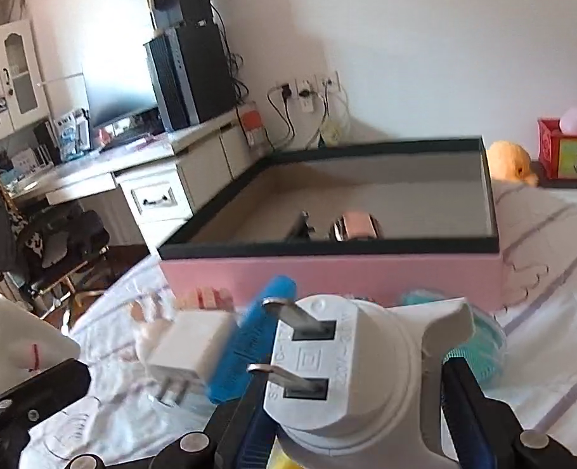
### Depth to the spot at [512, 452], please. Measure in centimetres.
Roughly 6.0 centimetres from the viewpoint.

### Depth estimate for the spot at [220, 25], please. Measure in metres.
That's 1.434 metres.

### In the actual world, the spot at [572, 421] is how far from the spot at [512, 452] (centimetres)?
Approximately 13.6 centimetres.

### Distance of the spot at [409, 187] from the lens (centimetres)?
44.2 centimetres, roughly.

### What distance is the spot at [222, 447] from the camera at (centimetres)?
That's 7.3 centimetres.

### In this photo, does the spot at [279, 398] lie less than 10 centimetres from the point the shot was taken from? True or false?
True

